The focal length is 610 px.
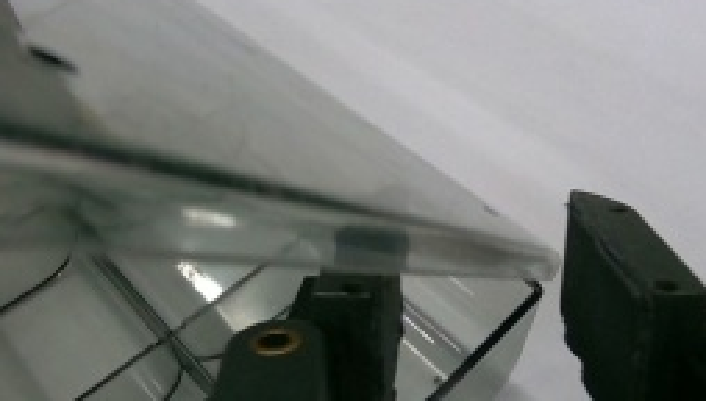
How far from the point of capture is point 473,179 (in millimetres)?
209

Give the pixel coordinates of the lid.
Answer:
(190,132)

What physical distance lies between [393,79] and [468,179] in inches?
2.49

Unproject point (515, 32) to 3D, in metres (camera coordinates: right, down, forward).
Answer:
(0.074, -0.076, 0.267)

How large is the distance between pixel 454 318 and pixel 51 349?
0.112 m

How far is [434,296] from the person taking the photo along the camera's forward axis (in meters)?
0.179

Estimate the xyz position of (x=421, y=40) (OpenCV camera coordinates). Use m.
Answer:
(0.031, -0.071, 0.266)

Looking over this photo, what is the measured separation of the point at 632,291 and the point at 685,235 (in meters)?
0.137

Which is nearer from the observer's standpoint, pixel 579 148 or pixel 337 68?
pixel 579 148

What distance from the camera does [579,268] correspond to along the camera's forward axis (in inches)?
3.50

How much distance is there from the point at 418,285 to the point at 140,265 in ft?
0.280

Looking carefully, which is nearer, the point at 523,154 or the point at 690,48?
the point at 523,154

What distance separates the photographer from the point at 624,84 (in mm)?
238

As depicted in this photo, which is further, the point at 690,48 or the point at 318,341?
the point at 690,48

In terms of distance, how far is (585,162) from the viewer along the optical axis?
0.211 meters

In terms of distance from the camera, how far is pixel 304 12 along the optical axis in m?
0.286

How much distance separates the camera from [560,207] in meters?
0.198

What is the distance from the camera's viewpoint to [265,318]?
179 mm
